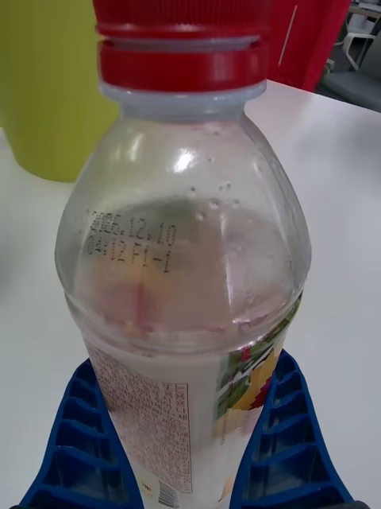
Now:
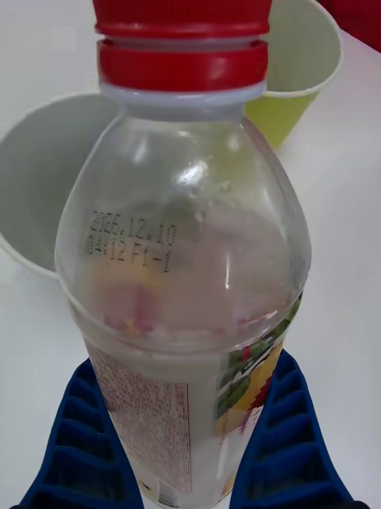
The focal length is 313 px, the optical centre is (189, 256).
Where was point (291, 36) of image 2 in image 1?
out of view
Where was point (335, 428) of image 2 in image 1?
out of view
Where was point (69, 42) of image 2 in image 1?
out of view
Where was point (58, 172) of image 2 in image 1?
out of view
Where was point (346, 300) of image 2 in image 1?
[308, 304]
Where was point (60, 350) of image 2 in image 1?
out of view
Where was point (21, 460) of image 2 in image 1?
out of view
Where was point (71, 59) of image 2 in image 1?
out of view
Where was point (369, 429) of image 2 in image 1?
out of view
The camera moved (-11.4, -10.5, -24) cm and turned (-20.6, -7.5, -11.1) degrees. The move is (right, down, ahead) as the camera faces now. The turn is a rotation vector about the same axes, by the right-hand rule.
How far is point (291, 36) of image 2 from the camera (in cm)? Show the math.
Same point in image 1: out of view, so can't triangulate
Estimated depth ≈ 43.9 cm
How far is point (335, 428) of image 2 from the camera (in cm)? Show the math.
Same point in image 1: out of view, so can't triangulate
Estimated depth ≈ 44.4 cm
